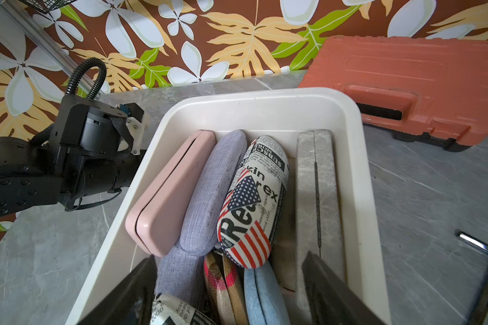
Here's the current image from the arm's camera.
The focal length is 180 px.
Operator: Looking at this photo directly, which side of the picture is the pink case seen at 155,216 on, left or right?
[A] right
[B] left
Robot: B
Operator: If the image were cropped to keep only x < width / 2, would the orange tool case seen at 415,83 be cut out?
[A] yes
[B] no
Robot: A
